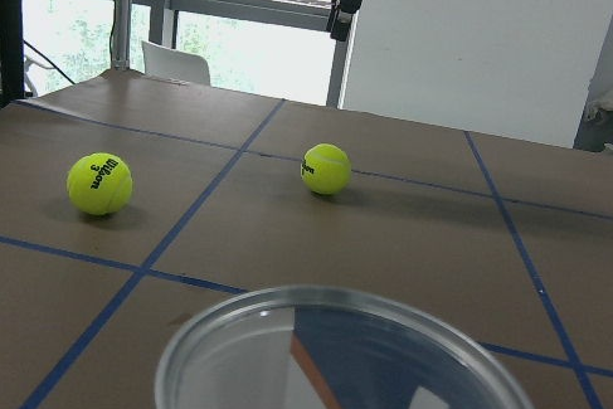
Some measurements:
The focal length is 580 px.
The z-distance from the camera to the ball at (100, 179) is 62.2 cm.
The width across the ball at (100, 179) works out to 6.7 cm.
